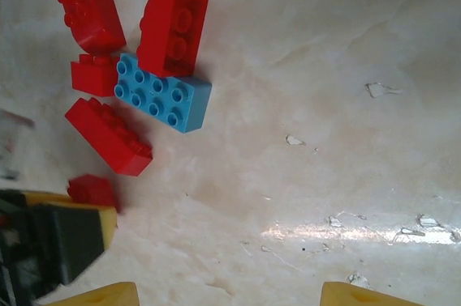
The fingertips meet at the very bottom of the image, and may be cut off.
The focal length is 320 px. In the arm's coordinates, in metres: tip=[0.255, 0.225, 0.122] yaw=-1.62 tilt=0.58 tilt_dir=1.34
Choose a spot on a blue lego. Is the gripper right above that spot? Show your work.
Blue lego: pixel (161, 92)
Going straight down, the gripper lands at: (333, 181)
Error right in the picture ~ -0.104 m
Error up in the picture ~ 0.047 m
Picture right, in the arm's axes = (cos(yaw), sin(yaw)) = (cos(-1.62), sin(-1.62)) = (-0.049, -0.999)
Picture up, in the arm's axes = (-sin(yaw), cos(yaw)) = (0.999, -0.049)
Move = error right * picture right + error up * picture up = -0.104 * (-0.049, -0.999) + 0.047 * (0.999, -0.049) = (0.052, 0.102) m
New position = tip + move = (0.255, 0.225) + (0.052, 0.102) = (0.307, 0.327) m
Distance to move = sqrt(0.052**2 + 0.102**2) = 0.114 m
Lined up (within 0.02 m)? 0.114 >= 0.02, so no
